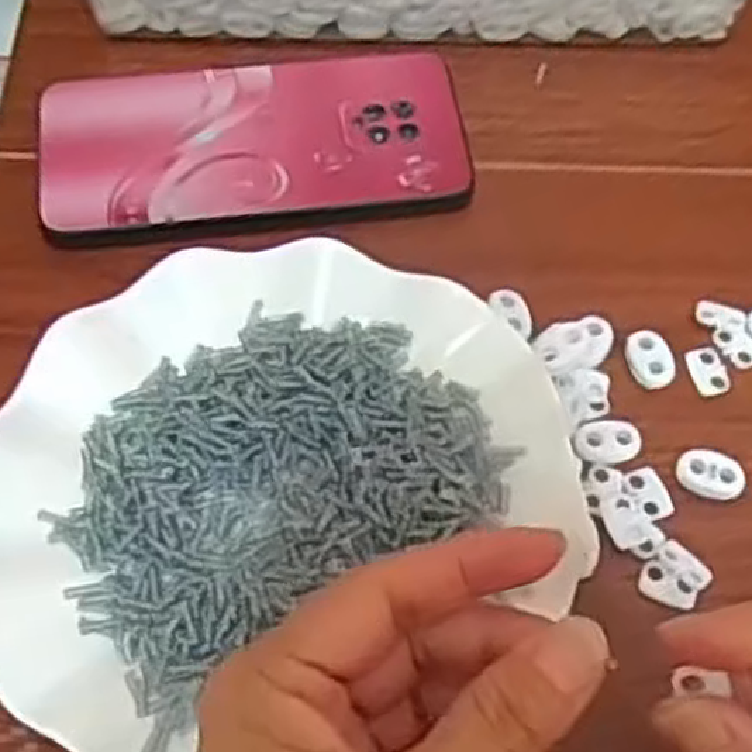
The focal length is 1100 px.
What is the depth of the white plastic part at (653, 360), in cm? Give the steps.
Edge pixels: (650, 330), (650, 389)
True size parallel to the image plane ≈ 2.1 cm
Size in pixels = 389 - 330 = 59 px
Distance from the camera = focal length × true size / size in pixels = 1100 × 2.1 / 59 = 39.2 cm
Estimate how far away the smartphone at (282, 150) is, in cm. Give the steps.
Edge pixels: (38, 166), (465, 130)
True size parallel to the image plane ≈ 16.8 cm
Size in pixels = √((465 - 38)² + (166 - 130)²) = 429 px
Distance from the camera = focal length × true size / size in pixels = 1100 × 16.8 / 429 = 43.1 cm
